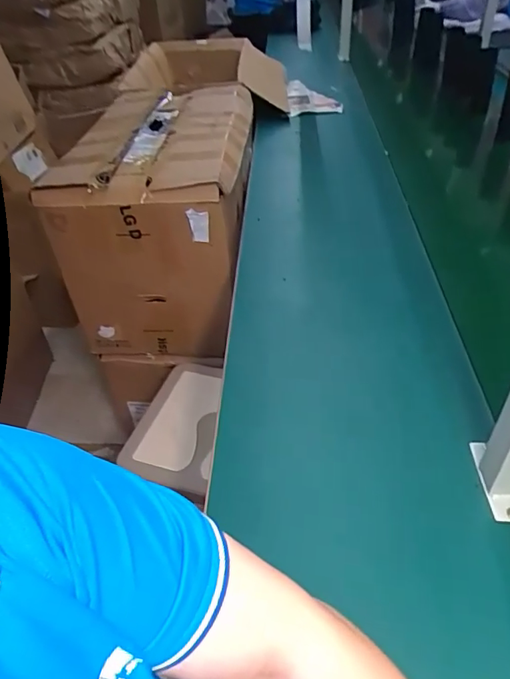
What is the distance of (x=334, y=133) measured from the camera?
1451mm

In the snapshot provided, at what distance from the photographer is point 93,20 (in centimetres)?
234.0

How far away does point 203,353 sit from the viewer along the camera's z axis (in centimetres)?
119.2

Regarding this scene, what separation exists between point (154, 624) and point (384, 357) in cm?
59.1

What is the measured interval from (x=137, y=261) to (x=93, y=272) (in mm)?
111

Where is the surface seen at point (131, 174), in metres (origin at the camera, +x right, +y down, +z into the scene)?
(-0.243, -0.324, 0.972)

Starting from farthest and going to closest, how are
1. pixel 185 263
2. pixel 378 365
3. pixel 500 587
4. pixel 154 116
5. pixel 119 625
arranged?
1. pixel 154 116
2. pixel 185 263
3. pixel 378 365
4. pixel 500 587
5. pixel 119 625

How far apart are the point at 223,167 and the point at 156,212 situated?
0.513 ft

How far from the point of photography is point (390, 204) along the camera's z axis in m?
1.013

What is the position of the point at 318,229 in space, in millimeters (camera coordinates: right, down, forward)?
(128, -222, 994)

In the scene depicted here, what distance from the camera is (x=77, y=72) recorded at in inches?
93.45

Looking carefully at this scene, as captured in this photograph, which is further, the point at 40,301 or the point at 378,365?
the point at 40,301

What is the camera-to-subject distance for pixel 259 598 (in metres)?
0.320

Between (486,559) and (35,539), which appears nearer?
(35,539)

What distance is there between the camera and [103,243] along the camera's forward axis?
3.319 feet

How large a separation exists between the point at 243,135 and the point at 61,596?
112.9cm

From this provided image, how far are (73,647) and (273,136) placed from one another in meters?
1.530

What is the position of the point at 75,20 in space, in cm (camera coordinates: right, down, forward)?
(-83.2, -148.3, 230.2)

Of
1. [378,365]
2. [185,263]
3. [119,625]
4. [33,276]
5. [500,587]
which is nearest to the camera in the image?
[119,625]

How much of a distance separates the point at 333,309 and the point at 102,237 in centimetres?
49.1

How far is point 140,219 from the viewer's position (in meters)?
0.955

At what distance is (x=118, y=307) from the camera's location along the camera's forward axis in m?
1.119

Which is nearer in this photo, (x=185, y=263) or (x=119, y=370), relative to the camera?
(x=185, y=263)
